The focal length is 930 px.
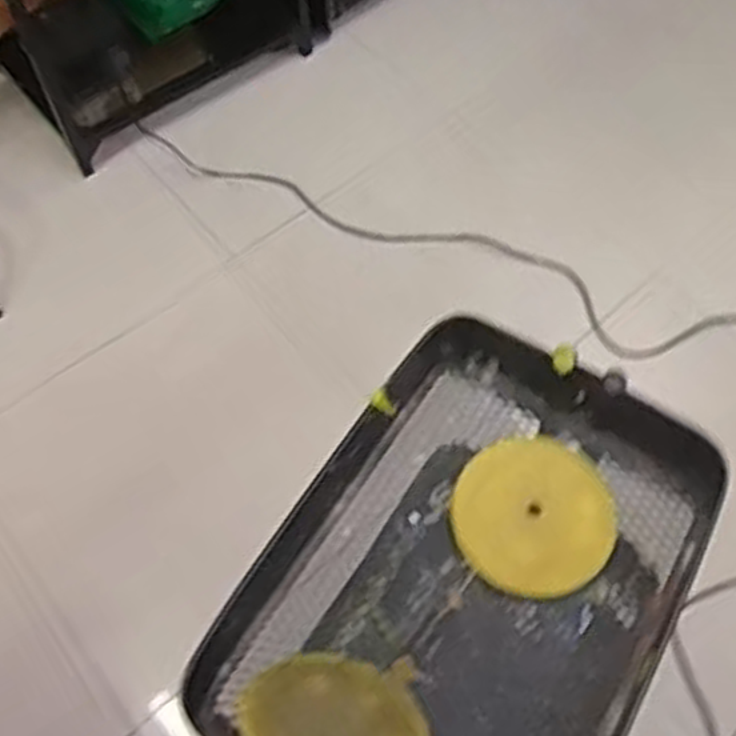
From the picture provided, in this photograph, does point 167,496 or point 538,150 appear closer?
point 167,496

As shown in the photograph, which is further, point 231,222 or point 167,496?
point 231,222

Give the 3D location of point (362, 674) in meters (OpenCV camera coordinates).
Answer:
(-0.002, 0.246, 0.820)

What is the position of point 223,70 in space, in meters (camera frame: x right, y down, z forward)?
(-0.355, -0.737, 2.222)

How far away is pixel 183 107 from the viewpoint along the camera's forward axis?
7.225 feet

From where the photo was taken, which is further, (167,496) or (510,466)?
(167,496)

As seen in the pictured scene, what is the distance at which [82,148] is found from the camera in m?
2.266

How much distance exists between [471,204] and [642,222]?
36.2cm

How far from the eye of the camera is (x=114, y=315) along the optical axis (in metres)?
1.925

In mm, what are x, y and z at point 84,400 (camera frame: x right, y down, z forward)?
(-526, 48, 1815)

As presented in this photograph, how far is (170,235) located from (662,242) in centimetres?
105.4

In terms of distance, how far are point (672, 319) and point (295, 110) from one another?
3.295 feet

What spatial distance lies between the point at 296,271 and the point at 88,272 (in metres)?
0.441

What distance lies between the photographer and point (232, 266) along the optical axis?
196.8 cm

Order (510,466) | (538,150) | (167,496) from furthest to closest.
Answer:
(538,150) → (167,496) → (510,466)

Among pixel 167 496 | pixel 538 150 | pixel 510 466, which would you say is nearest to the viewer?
pixel 510 466

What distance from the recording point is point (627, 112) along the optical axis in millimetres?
2042

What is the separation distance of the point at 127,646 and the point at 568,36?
63.83 inches

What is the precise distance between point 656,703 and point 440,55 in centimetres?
145.7

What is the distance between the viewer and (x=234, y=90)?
220.9cm

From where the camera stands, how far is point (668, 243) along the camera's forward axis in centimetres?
186.5

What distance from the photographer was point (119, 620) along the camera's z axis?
1.719 metres

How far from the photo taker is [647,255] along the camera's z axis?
1.860 m
